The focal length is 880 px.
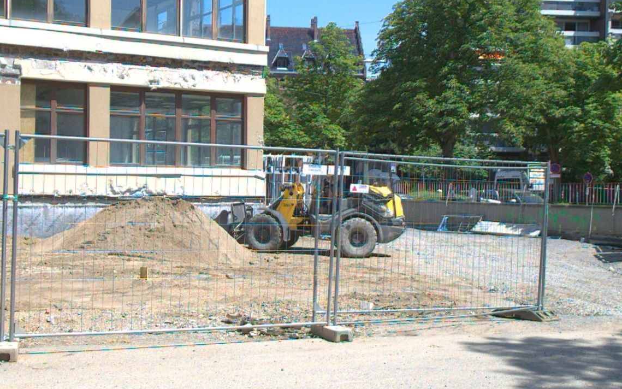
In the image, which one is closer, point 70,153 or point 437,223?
point 70,153

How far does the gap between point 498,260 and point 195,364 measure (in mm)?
14371

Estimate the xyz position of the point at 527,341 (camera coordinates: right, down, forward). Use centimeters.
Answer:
(239, 155, 988)

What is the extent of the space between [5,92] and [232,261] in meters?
11.7

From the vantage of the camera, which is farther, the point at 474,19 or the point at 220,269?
the point at 474,19

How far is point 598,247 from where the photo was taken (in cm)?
2459

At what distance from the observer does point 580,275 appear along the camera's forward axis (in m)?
17.9

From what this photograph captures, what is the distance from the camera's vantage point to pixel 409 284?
15973 millimetres

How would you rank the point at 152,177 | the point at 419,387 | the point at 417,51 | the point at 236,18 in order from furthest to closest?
the point at 417,51 → the point at 236,18 → the point at 152,177 → the point at 419,387

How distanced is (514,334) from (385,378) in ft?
10.3

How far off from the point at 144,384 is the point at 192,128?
23.6 meters

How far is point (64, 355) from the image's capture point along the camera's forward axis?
27.0 feet

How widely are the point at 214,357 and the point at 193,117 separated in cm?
2246

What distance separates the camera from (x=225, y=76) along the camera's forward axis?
30821mm

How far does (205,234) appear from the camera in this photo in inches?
753

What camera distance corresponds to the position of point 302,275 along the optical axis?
17.0 meters

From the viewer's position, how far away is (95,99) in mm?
28166

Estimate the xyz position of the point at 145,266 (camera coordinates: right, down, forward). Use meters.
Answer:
(-3.25, 1.34, 17.14)

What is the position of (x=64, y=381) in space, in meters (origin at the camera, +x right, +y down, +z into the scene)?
(-2.05, 1.49, 7.24)

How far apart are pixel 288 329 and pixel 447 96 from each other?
30.2 m

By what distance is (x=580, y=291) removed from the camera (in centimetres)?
1534

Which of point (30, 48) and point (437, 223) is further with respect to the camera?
point (437, 223)

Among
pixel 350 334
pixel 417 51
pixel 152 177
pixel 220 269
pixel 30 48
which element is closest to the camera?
pixel 350 334
